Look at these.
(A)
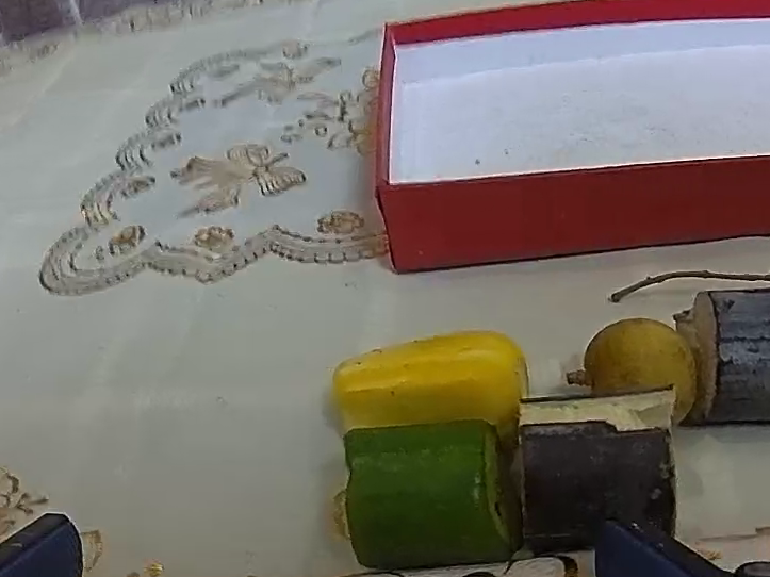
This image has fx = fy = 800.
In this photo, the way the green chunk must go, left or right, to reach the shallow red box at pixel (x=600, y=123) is right.
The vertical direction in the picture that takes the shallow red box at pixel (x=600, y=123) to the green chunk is down.
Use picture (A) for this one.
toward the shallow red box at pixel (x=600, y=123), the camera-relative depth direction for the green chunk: farther
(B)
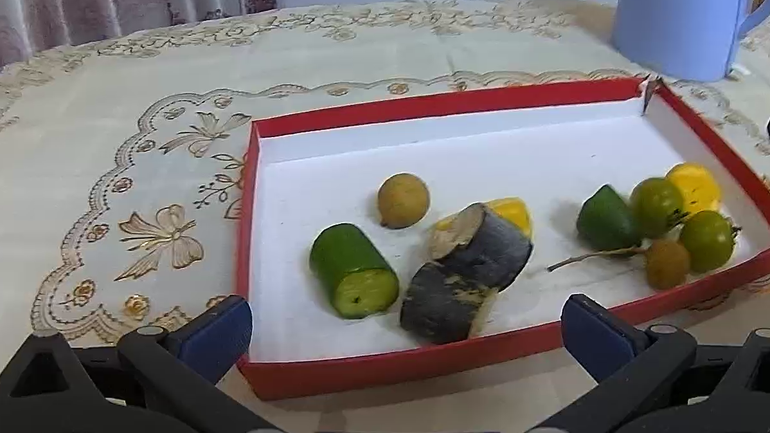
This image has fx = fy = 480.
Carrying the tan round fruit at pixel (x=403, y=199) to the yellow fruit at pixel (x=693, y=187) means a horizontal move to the right in the frame.
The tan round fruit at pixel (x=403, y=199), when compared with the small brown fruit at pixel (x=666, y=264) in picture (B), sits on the left.
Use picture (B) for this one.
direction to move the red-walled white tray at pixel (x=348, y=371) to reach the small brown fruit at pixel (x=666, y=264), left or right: right
